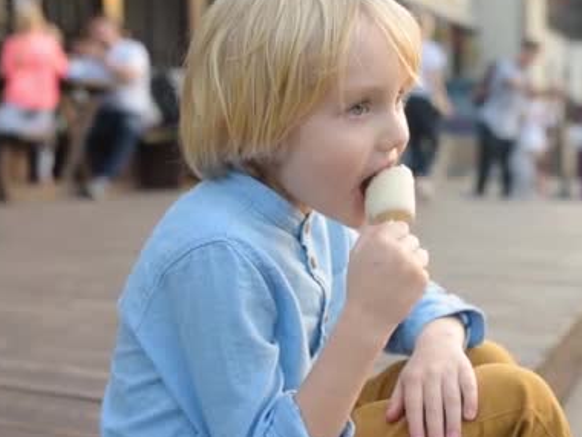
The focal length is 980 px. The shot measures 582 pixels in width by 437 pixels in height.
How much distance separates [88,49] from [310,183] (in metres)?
7.42

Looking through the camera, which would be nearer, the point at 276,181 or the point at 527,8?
the point at 276,181

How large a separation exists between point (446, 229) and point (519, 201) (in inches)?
95.3

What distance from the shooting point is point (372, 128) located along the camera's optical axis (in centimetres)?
118

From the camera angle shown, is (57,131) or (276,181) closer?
(276,181)

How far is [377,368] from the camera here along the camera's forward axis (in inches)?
85.3

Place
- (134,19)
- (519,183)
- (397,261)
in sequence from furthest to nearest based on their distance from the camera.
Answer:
(134,19) > (519,183) > (397,261)

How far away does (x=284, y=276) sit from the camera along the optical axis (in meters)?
1.18

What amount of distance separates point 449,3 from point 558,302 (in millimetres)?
19101

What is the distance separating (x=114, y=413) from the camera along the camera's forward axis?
1.27 metres

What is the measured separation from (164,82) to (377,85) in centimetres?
840

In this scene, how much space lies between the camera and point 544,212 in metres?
6.60

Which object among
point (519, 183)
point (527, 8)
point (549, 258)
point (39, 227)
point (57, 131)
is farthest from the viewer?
point (527, 8)

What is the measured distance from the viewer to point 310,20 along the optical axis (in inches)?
44.9

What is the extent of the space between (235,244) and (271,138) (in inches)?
5.4

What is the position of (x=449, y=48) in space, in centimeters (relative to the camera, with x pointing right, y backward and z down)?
(353, -2159, -378)

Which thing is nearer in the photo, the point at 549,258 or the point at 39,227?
the point at 549,258

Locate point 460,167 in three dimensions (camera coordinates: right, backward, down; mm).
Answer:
(3106, -17809, -928)

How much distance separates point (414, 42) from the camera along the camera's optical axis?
4.03 feet

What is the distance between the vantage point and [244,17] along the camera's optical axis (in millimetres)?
1170

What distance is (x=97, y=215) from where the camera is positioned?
6356 mm

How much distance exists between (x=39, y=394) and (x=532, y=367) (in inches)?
43.3
